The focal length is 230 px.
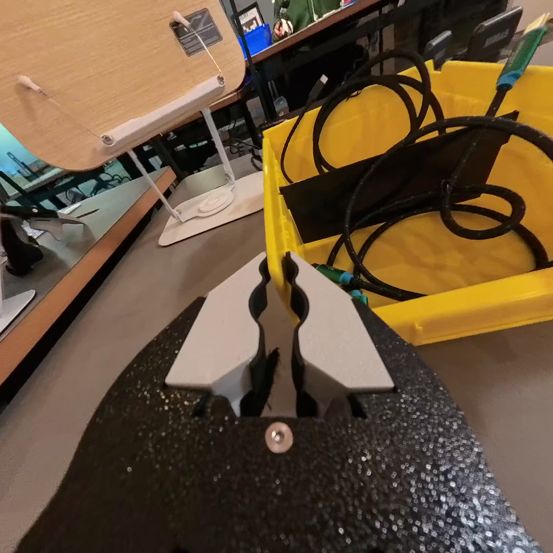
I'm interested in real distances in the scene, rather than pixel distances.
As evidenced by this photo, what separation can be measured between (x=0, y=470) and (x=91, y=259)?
282 mm

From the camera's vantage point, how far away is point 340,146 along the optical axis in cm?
31.7

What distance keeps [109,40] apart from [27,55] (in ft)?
0.300

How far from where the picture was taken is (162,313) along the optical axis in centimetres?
29.2

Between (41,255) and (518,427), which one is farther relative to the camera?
(41,255)

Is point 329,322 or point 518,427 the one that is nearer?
point 329,322

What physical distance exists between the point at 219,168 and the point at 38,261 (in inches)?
17.48

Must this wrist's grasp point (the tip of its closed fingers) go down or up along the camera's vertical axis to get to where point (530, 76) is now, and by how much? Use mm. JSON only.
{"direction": "up", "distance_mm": 130}

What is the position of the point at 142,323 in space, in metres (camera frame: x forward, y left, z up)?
(0.293, 0.169, -0.060)

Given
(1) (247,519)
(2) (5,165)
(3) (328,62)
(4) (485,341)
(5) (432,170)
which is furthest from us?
(2) (5,165)

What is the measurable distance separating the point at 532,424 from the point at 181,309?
30.0 centimetres

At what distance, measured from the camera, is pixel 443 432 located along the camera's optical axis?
54mm

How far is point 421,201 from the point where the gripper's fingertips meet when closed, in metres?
0.169

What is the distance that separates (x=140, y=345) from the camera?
26.6cm

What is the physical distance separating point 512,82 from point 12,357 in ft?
1.836

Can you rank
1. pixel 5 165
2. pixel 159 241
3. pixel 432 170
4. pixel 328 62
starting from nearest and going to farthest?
pixel 432 170
pixel 159 241
pixel 328 62
pixel 5 165

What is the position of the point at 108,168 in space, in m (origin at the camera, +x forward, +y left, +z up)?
(2.399, 1.741, 1.121)

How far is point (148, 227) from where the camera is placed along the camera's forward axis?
1.671ft

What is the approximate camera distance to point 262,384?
18.5cm

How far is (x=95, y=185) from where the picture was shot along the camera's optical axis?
10.189 feet

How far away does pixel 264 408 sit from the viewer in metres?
0.173

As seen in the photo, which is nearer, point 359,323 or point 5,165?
point 359,323

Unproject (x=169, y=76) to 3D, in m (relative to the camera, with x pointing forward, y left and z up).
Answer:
(0.333, 0.153, 0.287)

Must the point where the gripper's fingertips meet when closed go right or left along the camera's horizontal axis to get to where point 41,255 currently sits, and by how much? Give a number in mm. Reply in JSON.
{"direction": "left", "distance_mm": 445}

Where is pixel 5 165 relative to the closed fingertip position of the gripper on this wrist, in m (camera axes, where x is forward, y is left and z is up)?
(3.425, 4.177, 1.701)

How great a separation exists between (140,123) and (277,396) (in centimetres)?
37.1

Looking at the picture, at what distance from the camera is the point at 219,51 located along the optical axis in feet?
1.187
